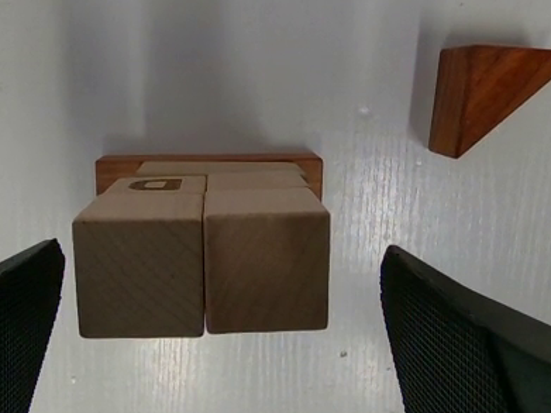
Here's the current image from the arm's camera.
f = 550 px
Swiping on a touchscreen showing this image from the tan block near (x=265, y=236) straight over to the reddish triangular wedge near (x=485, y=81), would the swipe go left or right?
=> right
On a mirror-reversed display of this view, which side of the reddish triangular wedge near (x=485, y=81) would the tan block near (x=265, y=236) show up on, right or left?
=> right
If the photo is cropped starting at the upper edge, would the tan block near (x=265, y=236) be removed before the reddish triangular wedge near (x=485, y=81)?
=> no
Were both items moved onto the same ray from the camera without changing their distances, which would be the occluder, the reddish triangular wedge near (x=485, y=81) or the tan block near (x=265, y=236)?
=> the tan block
